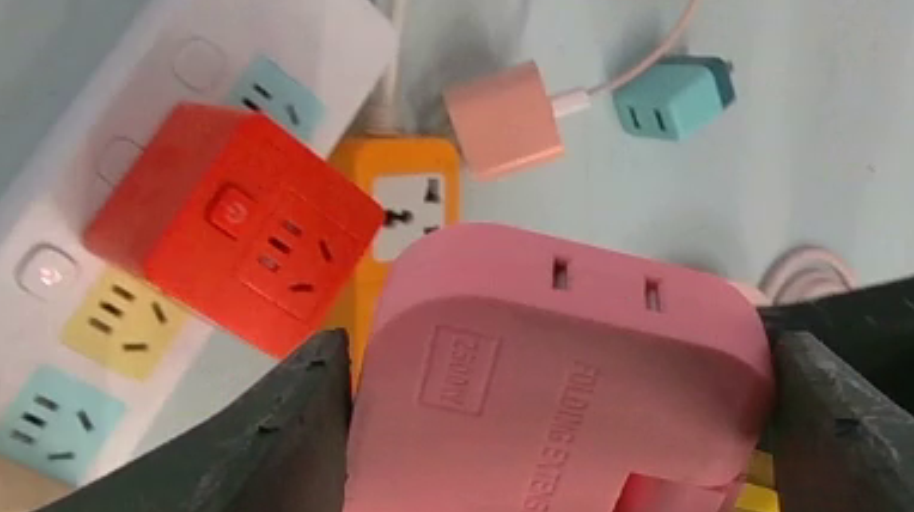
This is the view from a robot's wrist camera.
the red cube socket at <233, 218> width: 76 mm
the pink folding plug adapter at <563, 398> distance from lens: 136 mm
